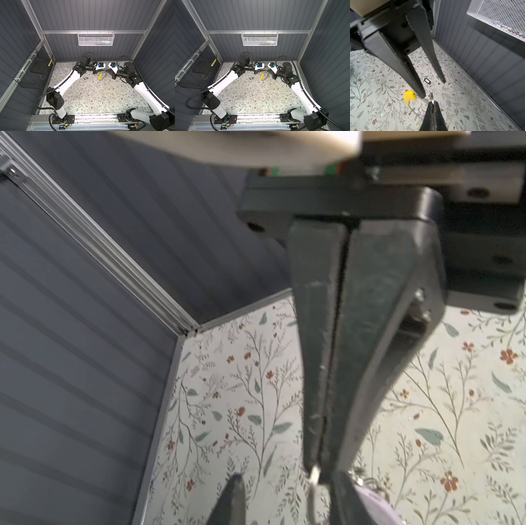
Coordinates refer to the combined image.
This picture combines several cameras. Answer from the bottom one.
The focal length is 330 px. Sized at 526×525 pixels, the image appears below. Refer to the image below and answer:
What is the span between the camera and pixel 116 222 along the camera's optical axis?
659 mm

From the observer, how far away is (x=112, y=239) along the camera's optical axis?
68.6 centimetres

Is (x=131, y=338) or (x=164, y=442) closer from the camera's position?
(x=164, y=442)

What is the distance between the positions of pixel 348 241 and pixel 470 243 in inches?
1.67

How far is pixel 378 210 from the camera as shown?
0.317 ft

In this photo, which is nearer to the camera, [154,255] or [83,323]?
[83,323]

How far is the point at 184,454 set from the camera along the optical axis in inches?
23.34

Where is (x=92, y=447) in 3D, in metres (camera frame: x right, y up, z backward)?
(-0.272, -0.177, -0.574)

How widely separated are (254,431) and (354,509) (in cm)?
48.0

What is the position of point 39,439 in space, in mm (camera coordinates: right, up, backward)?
(-313, -143, -507)

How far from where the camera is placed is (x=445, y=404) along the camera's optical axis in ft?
1.355

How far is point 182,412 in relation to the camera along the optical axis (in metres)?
0.655

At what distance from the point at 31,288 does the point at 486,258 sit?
24.72 inches

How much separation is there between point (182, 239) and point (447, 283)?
0.621 m

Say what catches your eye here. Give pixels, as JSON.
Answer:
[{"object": "lilac tag", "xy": [381, 510]}]

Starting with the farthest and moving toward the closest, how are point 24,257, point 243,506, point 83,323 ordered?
point 83,323 → point 24,257 → point 243,506

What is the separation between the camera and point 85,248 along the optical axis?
0.667 meters

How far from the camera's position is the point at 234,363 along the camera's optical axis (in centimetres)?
65.8
